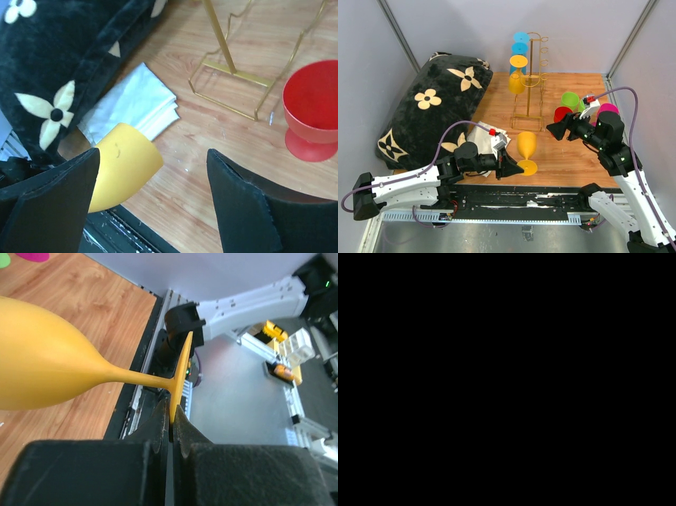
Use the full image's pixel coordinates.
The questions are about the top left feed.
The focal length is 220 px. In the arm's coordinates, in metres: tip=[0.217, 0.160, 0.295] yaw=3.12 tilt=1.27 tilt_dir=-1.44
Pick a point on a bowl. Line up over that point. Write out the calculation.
Bowl: at (124, 166)
Going straight down, the gripper lands at: (230, 188)
Error right in the picture ~ -0.072 m
Error up in the picture ~ 0.008 m
Picture right, in the arm's axes = (cos(yaw), sin(yaw)) = (cos(3.12), sin(3.12)) = (-1.000, 0.022)
Picture up, in the arm's axes = (-sin(yaw), cos(yaw)) = (-0.022, -1.000)
Move = error right * picture right + error up * picture up = -0.072 * (-1.000, 0.022) + 0.008 * (-0.022, -1.000) = (0.072, -0.010) m
Goal = tip + move = (0.217, 0.160) + (0.072, -0.010) = (0.289, 0.150) m
Distance to move = sqrt(0.072**2 + (-0.010)**2) = 0.073 m
Lined up before moving (within 0.02 m)? 0.073 >= 0.02, so no
